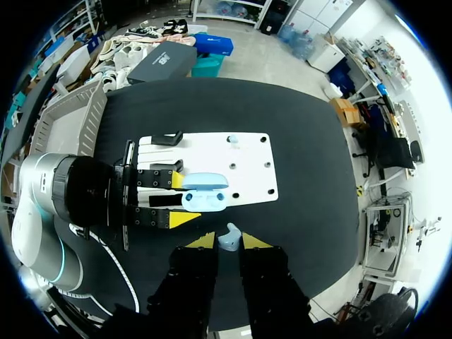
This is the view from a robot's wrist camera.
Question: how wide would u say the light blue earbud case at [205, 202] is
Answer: 4.0cm

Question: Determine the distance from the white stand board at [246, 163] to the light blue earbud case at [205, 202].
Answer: 18.4cm

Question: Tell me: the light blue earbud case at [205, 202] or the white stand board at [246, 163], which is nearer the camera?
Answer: the light blue earbud case

